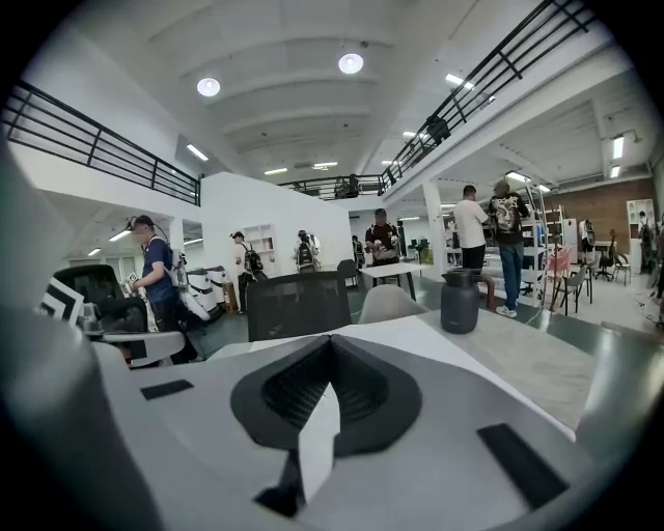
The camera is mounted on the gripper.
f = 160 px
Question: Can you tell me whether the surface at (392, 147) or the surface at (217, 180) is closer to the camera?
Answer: The surface at (217, 180)

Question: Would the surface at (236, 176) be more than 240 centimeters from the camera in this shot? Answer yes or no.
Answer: Yes

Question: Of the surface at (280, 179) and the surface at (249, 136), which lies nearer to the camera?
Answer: The surface at (249, 136)

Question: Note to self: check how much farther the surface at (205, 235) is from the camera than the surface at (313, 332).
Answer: 281 centimeters

